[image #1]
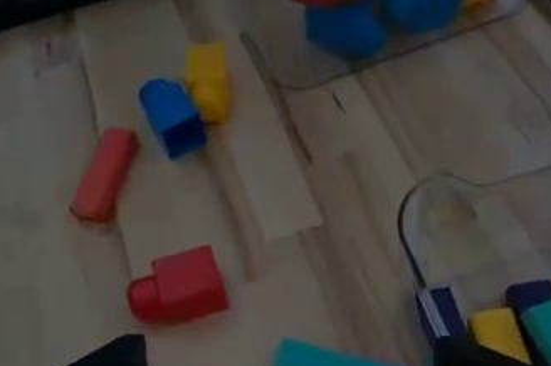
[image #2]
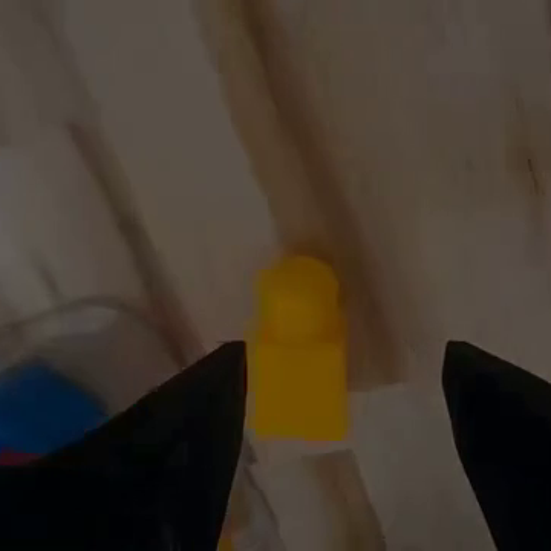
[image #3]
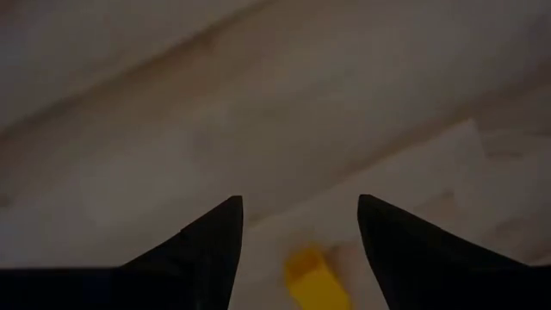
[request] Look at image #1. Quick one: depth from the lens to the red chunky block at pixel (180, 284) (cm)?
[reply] Its depth is about 33 cm.
